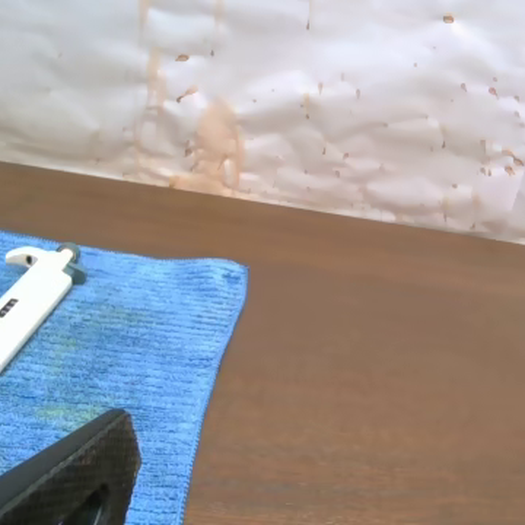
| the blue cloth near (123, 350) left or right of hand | left |
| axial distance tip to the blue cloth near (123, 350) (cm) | 19 |
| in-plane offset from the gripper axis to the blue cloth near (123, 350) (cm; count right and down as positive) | -16, 13 |
